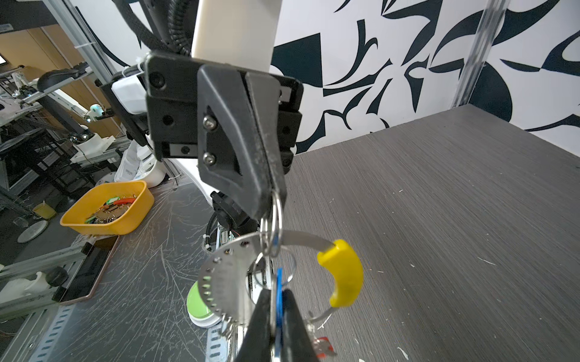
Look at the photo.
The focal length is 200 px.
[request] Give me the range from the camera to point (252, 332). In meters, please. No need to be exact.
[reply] 0.07 meters.
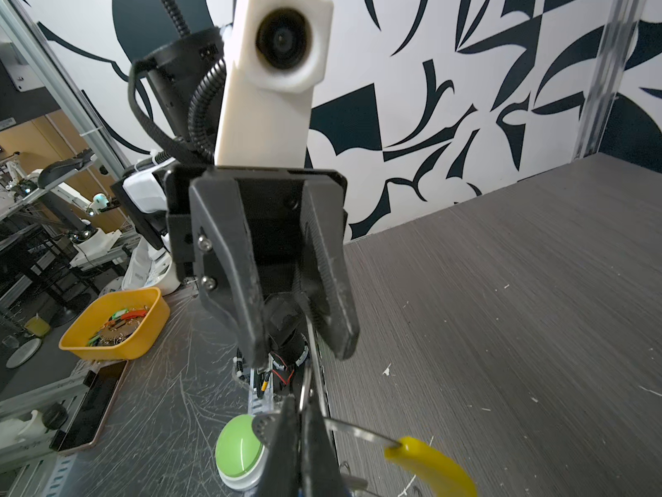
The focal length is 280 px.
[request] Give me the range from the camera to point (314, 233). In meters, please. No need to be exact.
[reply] 0.13 meters.
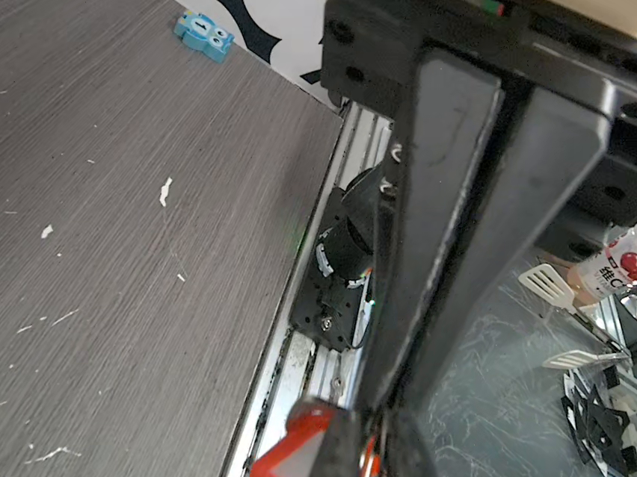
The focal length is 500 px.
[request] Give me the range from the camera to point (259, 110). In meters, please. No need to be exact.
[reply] 0.66 meters.
